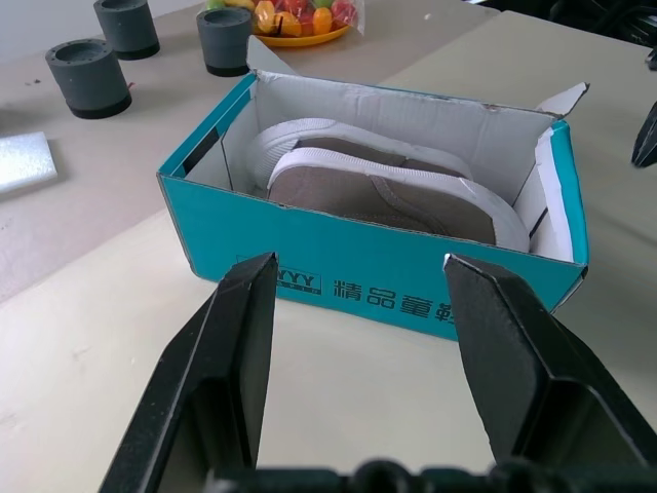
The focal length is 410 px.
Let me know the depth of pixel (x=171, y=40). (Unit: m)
0.49 meters
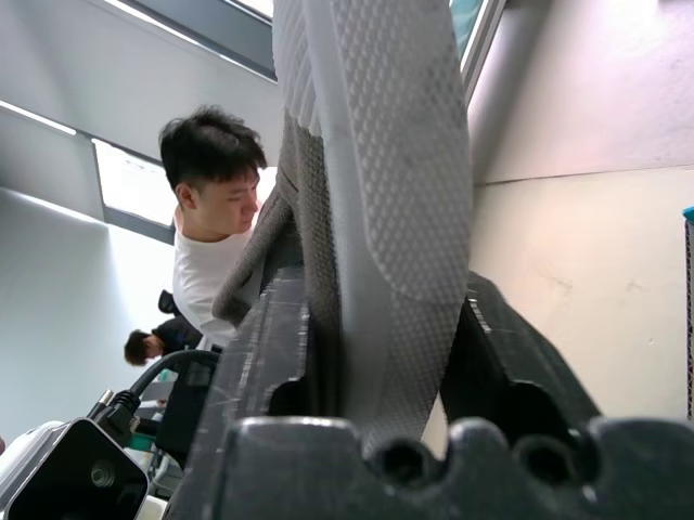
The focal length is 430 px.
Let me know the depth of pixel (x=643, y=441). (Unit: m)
0.06 meters
